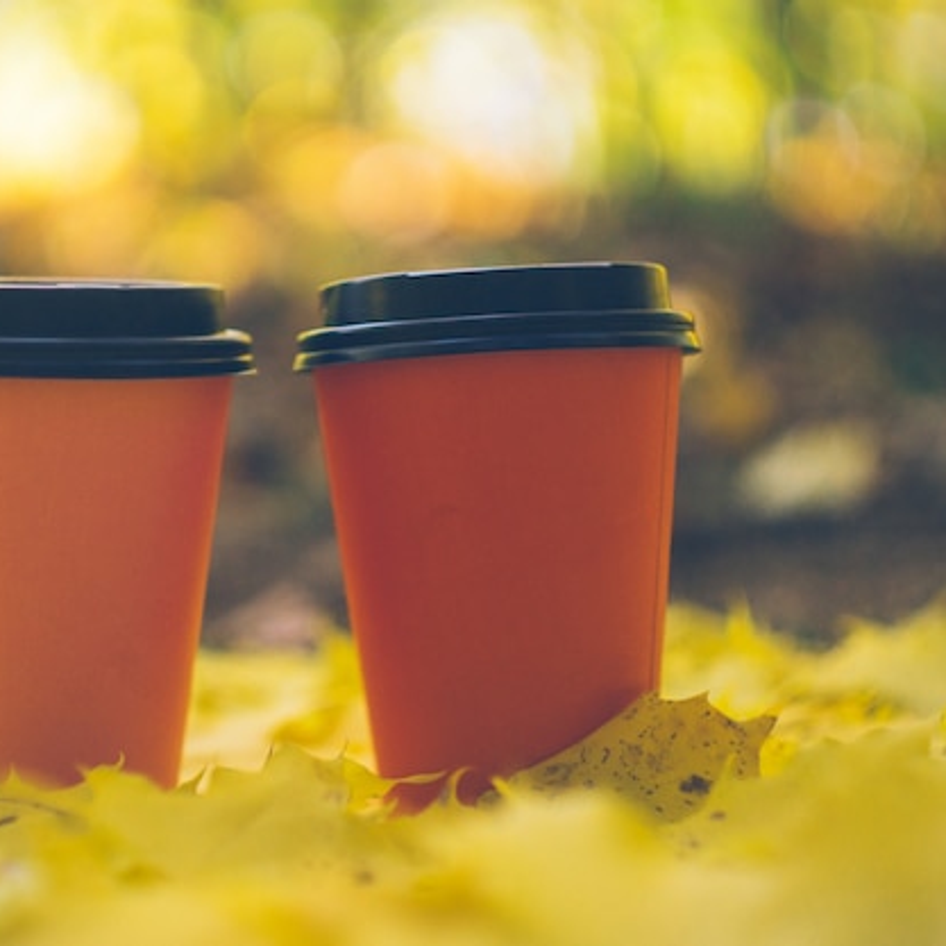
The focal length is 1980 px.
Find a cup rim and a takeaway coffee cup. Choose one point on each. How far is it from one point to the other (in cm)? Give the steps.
Cup rim: at (497, 314), depth ~ 44.0 cm
Takeaway coffee cup: at (500, 504), depth ~ 44.6 cm
Offset in the image plane ~ 4.2 cm
Depth offset = 44.6 - 44.0 = 0.6 cm
Distance = sqrt(offset in the image plane**2 + depth offset**2) = sqrt(4.2**2 + 0.6**2) = 4.2 cm
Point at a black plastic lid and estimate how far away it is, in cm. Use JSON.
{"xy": [48, 330], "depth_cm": 43.3}
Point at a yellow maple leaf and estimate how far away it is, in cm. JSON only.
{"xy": [656, 756], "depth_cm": 42.7}
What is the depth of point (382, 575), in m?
0.467
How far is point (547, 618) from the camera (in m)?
0.449
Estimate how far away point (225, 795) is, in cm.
38.7
